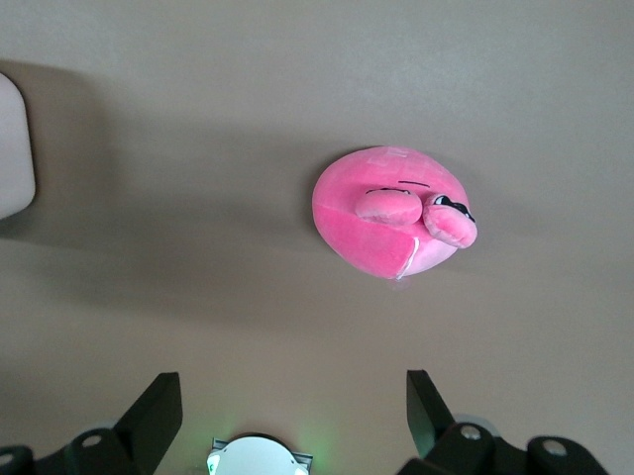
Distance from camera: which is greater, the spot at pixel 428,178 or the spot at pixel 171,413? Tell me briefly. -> The spot at pixel 428,178 is farther.
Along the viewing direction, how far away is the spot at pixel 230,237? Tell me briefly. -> About 564 mm.
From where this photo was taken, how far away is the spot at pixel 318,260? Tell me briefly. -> 567 mm, roughly.
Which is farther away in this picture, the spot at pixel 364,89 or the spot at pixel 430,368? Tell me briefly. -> The spot at pixel 430,368 is the farther one.
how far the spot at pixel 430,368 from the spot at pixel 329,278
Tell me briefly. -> Close to 228 mm.
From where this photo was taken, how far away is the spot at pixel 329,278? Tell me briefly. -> It's roughly 576 mm from the lens.
